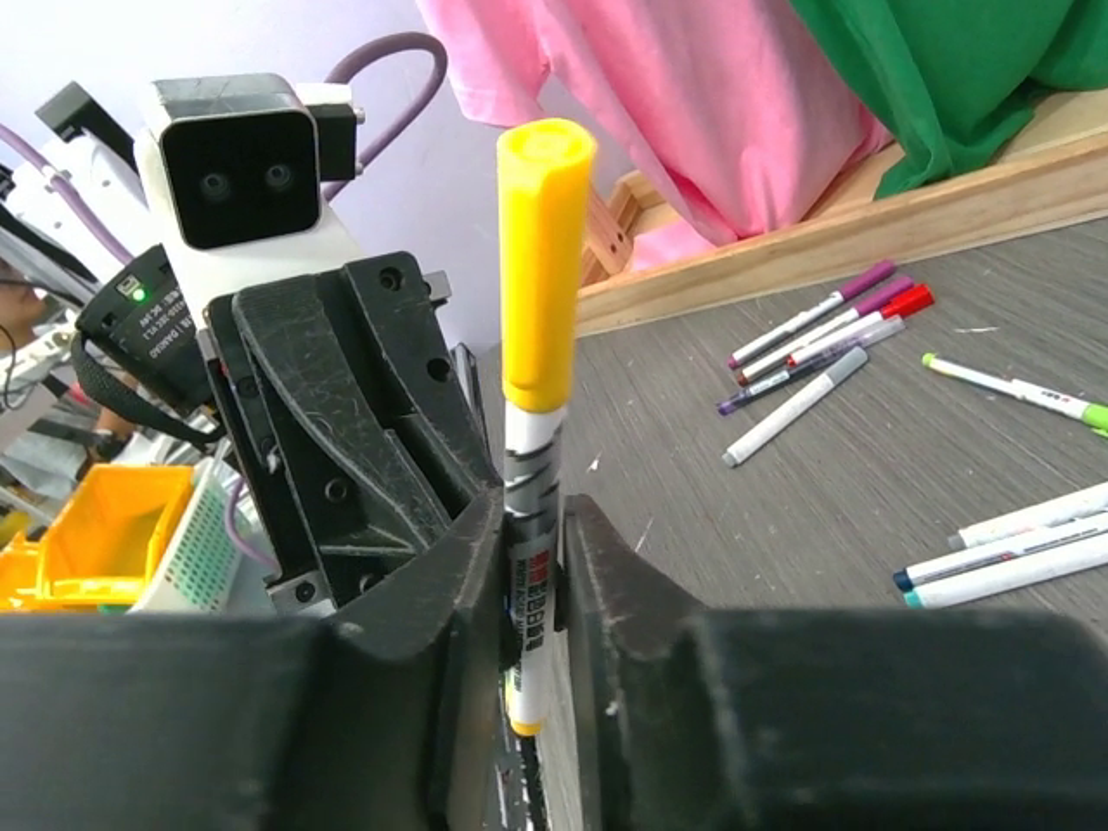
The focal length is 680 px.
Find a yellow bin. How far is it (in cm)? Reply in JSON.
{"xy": [101, 549], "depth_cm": 81.0}
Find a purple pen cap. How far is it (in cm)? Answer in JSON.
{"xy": [887, 267], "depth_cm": 50.9}
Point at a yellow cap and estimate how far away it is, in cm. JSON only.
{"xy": [544, 156], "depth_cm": 8.6}
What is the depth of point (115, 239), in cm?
36.4
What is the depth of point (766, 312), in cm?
57.4
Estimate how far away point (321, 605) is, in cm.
20.6
